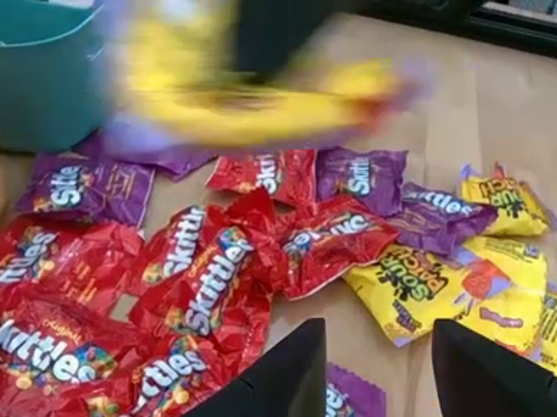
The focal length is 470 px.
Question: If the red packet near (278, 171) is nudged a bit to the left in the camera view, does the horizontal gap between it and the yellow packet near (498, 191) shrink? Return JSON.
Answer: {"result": "no"}

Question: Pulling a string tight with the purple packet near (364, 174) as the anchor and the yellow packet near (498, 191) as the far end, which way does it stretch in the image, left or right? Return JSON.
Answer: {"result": "right"}

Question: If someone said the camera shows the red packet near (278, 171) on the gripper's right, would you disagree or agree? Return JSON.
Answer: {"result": "disagree"}

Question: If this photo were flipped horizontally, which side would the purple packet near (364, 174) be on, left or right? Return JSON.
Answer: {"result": "left"}

